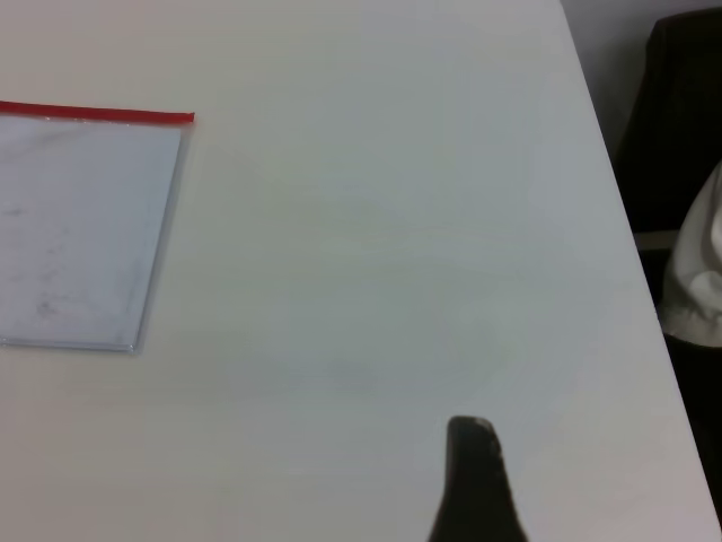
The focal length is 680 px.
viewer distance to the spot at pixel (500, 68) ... 67 cm
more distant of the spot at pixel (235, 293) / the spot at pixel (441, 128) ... The spot at pixel (441, 128)
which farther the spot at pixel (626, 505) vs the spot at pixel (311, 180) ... The spot at pixel (311, 180)
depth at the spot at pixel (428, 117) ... 63 cm
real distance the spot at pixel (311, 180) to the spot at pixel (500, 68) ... 23 cm
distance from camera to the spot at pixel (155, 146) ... 60 cm
